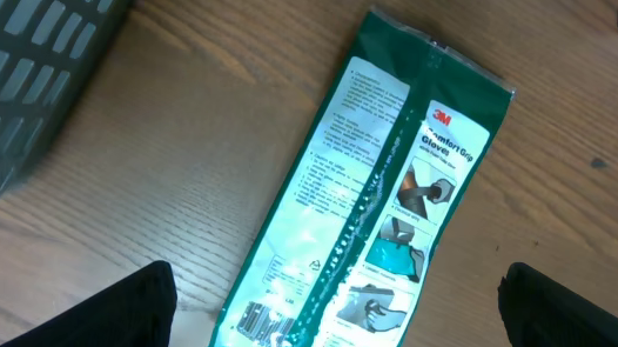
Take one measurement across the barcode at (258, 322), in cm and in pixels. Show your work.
Physical size ≈ 3.4 cm
Opposite edges: (244, 315), (285, 336)
Size in pixels = sqrt((285 - 244)^2 + (336 - 315)^2) = 46 px
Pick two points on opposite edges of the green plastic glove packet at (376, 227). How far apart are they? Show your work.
Physical size ≈ 12.8 cm
Opposite edges: (284, 182), (432, 254)
Size in pixels = sqrt((432 - 284)^2 + (254 - 182)^2) = 165 px
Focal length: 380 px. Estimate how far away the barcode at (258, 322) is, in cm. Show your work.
Depth = focal length * physical size / size in pixels = 380 * 3.4 / 46 = 28.1 cm
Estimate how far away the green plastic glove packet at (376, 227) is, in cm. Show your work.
Depth = focal length * physical size / size in pixels = 380 * 12.8 / 165 = 29.5 cm
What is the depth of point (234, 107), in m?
0.317
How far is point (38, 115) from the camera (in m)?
0.249
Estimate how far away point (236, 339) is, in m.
0.281
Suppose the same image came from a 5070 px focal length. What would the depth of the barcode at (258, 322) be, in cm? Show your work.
Depth = focal length * physical size / size in pixels = 5070 * 3.4 / 46 = 374.7 cm
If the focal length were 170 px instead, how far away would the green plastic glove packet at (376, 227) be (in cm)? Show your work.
Depth = focal length * physical size / size in pixels = 170 * 12.8 / 165 = 13.2 cm
